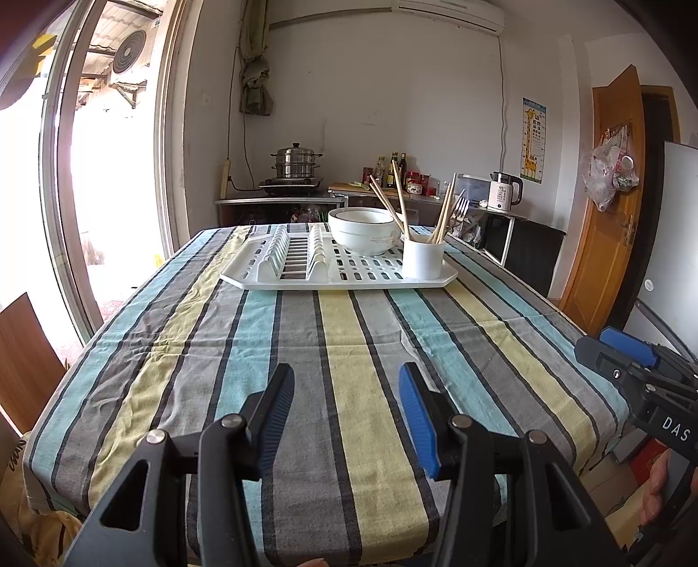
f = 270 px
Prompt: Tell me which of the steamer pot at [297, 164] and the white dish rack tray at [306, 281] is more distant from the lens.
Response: the steamer pot

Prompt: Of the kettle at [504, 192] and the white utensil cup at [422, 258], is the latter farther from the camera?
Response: no

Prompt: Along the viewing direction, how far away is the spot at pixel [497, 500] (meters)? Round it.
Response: 0.12 m

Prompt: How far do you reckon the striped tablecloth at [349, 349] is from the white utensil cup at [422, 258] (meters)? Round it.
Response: 0.21 m

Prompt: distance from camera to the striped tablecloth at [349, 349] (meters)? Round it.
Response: 0.28 m

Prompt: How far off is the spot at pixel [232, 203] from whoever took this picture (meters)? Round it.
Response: 1.34 m

